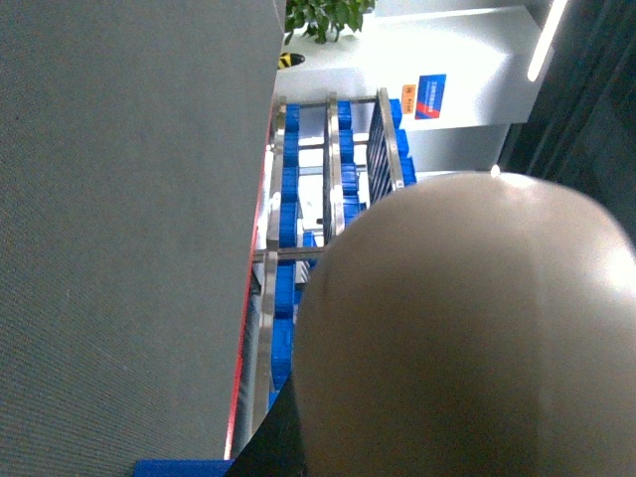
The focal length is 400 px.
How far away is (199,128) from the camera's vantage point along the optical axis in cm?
49.3

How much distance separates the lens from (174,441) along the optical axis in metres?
0.364

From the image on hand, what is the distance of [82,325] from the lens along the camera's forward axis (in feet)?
0.835

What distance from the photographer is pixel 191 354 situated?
0.416 m

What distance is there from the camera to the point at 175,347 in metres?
0.380

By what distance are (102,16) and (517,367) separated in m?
0.370

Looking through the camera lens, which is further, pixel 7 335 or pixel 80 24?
pixel 80 24

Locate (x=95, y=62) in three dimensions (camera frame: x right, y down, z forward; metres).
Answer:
(-0.170, -0.136, 0.290)

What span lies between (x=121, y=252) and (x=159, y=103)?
167mm

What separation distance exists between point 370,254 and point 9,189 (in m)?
0.222

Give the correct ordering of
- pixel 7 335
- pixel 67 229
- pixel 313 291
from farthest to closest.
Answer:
pixel 67 229
pixel 7 335
pixel 313 291

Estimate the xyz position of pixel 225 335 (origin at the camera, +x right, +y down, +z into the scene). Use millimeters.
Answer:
(-135, 115, 525)

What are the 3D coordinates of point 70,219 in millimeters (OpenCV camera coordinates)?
(-163, -18, 251)

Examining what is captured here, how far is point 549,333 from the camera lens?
2.49 inches

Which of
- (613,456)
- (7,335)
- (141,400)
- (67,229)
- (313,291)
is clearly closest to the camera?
(613,456)

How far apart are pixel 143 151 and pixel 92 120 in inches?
2.71

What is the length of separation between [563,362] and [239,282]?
578 mm

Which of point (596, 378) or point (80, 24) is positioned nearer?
point (596, 378)

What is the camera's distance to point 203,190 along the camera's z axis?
48.8cm

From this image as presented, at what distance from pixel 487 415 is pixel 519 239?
0.097ft

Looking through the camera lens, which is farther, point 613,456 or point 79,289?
point 79,289

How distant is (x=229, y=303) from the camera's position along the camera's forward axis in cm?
55.5

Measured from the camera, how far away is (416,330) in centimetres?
6.8
